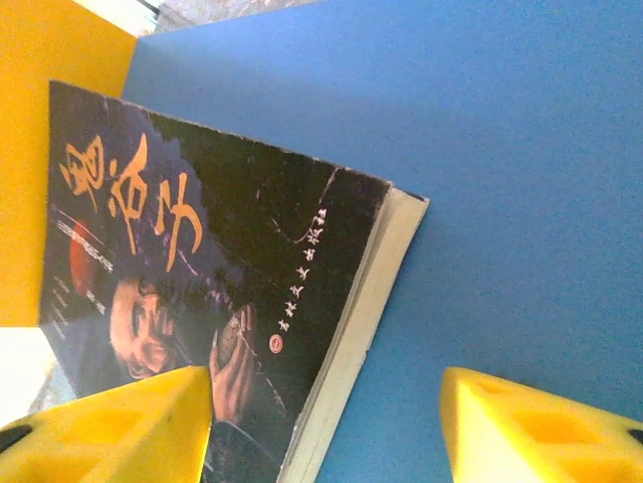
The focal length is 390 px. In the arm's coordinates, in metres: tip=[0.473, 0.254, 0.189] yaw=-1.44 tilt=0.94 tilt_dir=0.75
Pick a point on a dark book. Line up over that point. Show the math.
Dark book: pixel (235, 256)
Spot straight below the gripper: (381, 378)
Gap right in the picture ≈ -0.038 m
Gap up in the picture ≈ 0.037 m
Picture right, in the arm's axes = (cos(yaw), sin(yaw)) = (cos(-1.44), sin(-1.44)) = (0.130, -0.991)
Picture up, in the arm's axes = (-sin(yaw), cos(yaw)) = (0.991, 0.130)
Move = gap right × picture right + gap up × picture up = -0.038 × (0.130, -0.991) + 0.037 × (0.991, 0.130) = (0.032, 0.042) m
Goal = tip + move = (0.473, 0.254) + (0.032, 0.042) = (0.505, 0.296) m
Distance to move = √(0.032² + 0.042²) = 0.053 m
Lined up before the move (within 0.02 m)? 0.053 ≥ 0.02, so no
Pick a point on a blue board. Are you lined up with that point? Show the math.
Blue board: pixel (498, 110)
Spot straight below the gripper: (381, 378)
Gap right in the picture ≈ 0.041 m
Gap up in the picture ≈ 0.069 m
Picture right, in the arm's axes = (cos(yaw), sin(yaw)) = (cos(-1.44), sin(-1.44)) = (0.130, -0.991)
Picture up, in the arm's axes = (-sin(yaw), cos(yaw)) = (0.991, 0.130)
Move = gap right × picture right + gap up × picture up = 0.041 × (0.130, -0.991) + 0.069 × (0.991, 0.130) = (0.074, -0.032) m
Goal = tip + move = (0.473, 0.254) + (0.074, -0.032) = (0.547, 0.222) m
Distance to move = √(0.074² + (-0.032)²) = 0.081 m
Lined up (within 0.02 m)? 0.081 ≥ 0.02, so no
